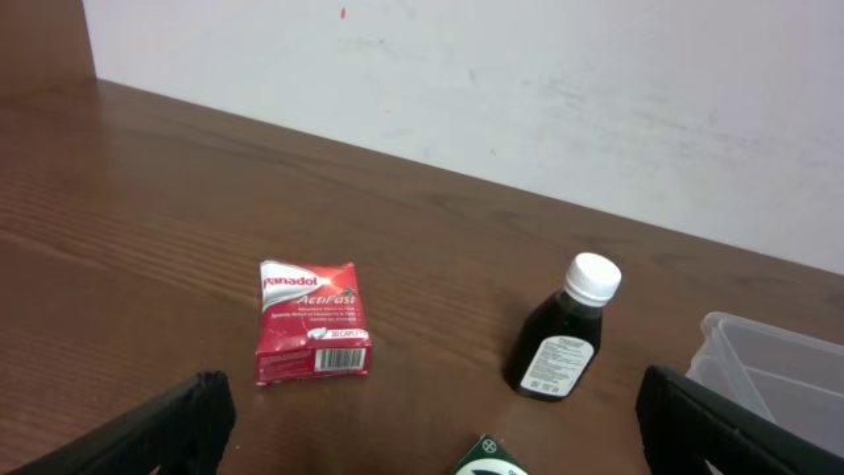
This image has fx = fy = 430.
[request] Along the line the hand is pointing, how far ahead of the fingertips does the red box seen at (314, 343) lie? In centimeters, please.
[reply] 13.8 cm
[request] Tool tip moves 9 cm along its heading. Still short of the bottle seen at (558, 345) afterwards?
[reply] yes
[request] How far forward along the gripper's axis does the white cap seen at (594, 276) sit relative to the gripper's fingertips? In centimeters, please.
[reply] 14.8 cm
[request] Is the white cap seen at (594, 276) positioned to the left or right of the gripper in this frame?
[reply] right
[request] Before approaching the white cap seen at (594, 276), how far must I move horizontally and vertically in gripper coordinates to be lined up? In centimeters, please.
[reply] 10.1 cm to the right, 6.0 cm down
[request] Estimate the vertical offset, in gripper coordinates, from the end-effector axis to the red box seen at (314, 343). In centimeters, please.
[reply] 10.3 cm down
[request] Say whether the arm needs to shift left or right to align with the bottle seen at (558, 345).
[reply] right
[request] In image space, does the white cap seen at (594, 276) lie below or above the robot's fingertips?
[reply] above
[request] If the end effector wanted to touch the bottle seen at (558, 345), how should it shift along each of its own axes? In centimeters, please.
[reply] 8.6 cm to the right, 11.2 cm down, 14.7 cm forward
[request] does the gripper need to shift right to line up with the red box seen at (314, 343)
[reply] no
